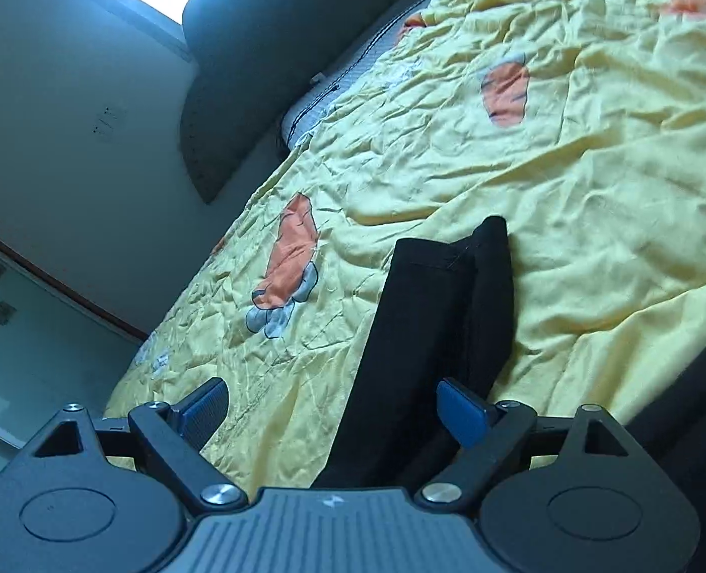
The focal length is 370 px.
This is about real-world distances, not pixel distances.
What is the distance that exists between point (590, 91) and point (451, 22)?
339mm

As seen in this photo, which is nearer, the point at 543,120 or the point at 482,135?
the point at 543,120

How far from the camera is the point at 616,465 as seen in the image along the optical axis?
55 mm

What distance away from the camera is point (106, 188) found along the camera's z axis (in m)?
1.234

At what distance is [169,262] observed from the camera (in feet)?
4.817

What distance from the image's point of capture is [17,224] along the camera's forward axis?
1.165 m

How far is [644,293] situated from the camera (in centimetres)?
10.8

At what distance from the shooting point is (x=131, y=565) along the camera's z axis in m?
0.033

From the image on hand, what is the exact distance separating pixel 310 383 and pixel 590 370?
0.167 m

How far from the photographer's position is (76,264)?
1357mm

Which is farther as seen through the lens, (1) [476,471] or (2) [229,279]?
(2) [229,279]

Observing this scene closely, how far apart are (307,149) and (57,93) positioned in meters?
1.259

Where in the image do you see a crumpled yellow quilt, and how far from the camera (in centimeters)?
[588, 158], 15.5 centimeters

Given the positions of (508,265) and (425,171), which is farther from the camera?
(425,171)

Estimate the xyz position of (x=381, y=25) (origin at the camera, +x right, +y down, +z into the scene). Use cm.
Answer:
(10.4, -85.6, 101.7)

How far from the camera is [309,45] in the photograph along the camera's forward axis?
1094 mm

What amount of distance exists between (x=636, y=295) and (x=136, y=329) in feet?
5.988

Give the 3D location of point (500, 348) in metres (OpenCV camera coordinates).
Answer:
(0.058, 0.024, 0.139)
